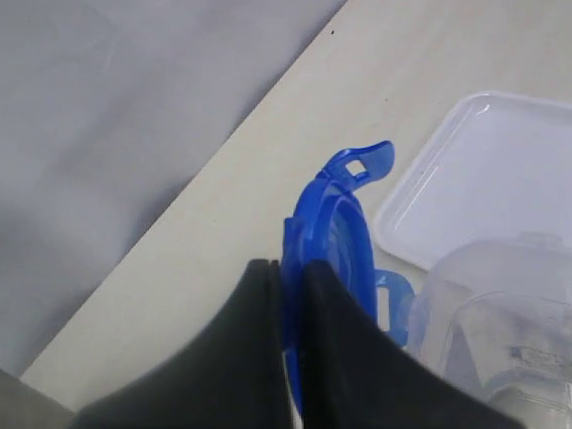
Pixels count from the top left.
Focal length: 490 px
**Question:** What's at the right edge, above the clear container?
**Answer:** A white tray

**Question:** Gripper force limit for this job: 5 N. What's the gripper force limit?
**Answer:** The gripper force limit is 5 N.

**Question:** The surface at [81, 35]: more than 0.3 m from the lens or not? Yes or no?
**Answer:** yes

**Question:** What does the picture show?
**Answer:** A wrist camera view shows dark gripper fingers at a blue object with small handles, with a white tray and a clear plastic container to the right on a light table.

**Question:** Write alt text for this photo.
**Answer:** A gripper reaches toward a blue plastic object on a pale tabletop beside white and clear containers.

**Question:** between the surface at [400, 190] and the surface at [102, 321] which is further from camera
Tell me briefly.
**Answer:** The surface at [102, 321], by depth.

